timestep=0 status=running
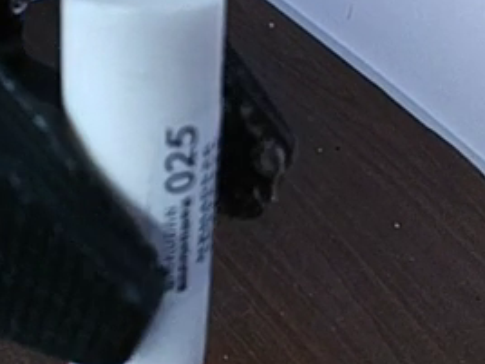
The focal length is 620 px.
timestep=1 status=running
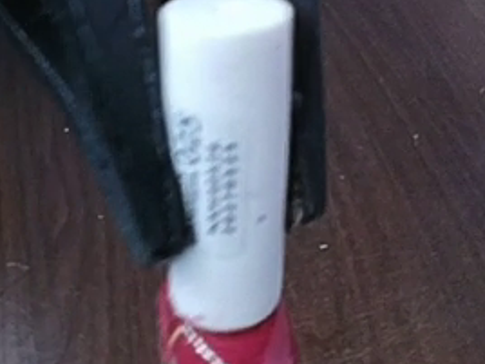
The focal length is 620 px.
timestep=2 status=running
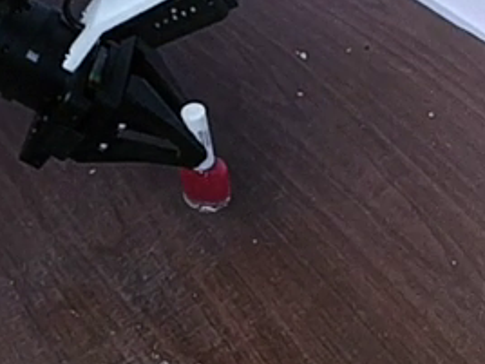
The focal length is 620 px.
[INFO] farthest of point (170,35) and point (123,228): Point (123,228).
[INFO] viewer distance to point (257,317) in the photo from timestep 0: 49.2 centimeters.
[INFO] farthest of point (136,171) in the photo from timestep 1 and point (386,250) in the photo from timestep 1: Point (386,250) in the photo from timestep 1.
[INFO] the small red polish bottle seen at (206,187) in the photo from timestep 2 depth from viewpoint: 40.5 centimeters.
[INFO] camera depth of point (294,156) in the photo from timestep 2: 51.1 centimeters.
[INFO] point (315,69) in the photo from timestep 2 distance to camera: 58.0 centimeters.
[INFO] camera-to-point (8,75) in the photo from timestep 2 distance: 30.7 centimeters.
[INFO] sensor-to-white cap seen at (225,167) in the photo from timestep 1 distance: 7.0 centimeters.
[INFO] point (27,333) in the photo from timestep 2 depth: 39.9 centimeters.
